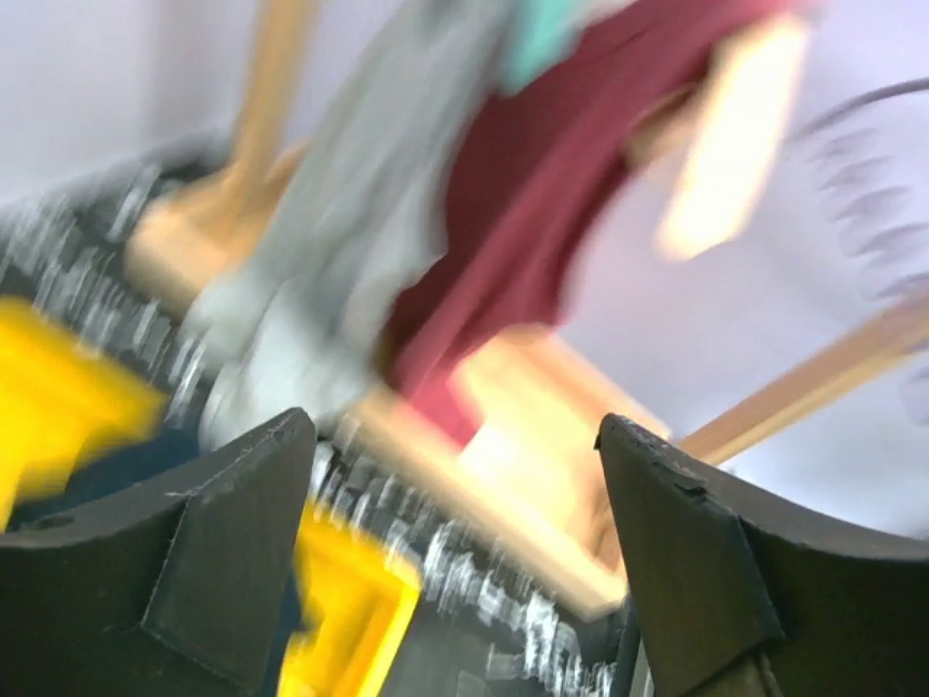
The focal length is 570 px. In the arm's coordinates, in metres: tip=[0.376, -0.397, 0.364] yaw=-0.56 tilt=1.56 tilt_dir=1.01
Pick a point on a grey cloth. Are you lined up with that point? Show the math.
Grey cloth: pixel (288, 325)
Where the gripper would land if lowered straight down: (231, 665)
Gap right in the image ~ -0.029 m (measured parallel to the ground, though from here the point appears right of the landing spot)
Gap up in the image ~ 0.258 m
Image right, in the arm's axes = (cos(yaw), sin(yaw)) = (cos(-0.56), sin(-0.56)) = (0.847, -0.531)
Image up, in the arm's axes = (-sin(yaw), cos(yaw)) = (0.531, 0.847)
Move = gap right * image right + gap up * image up = -0.029 * (0.847, -0.531) + 0.258 * (0.531, 0.847) = (0.112, 0.234) m
Goal = tip + move = (0.376, -0.397) + (0.112, 0.234) = (0.488, -0.163) m
Distance to move = sqrt(0.112**2 + 0.234**2) = 0.259 m
Lined up (within 0.02 m)? 0.259 >= 0.02, so no
